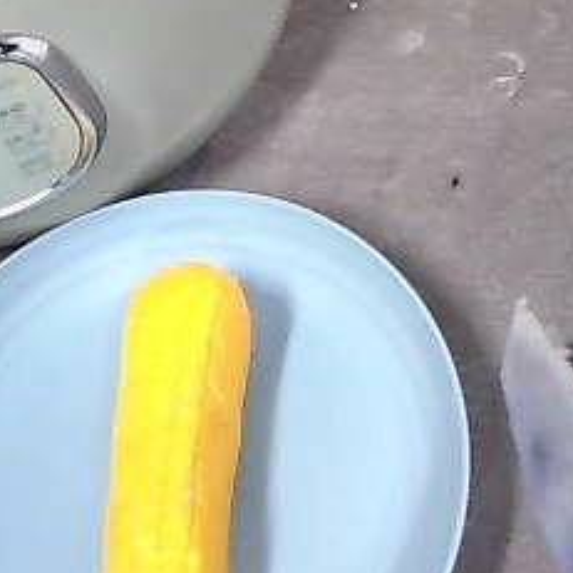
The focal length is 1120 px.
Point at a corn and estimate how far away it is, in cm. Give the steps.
Location: (189, 323)
Edge pixels: (111, 455), (235, 468)
Size in pixels = √((235 − 111)² + (468 − 455)²) = 125 px
Real size ≈ 3.8 cm
Depth = focal length × real size ÷ size in pixels = 1120 × 3.8 ÷ 125 = 34.0 cm
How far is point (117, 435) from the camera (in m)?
0.346
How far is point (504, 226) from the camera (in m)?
0.383
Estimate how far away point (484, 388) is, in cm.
35.0
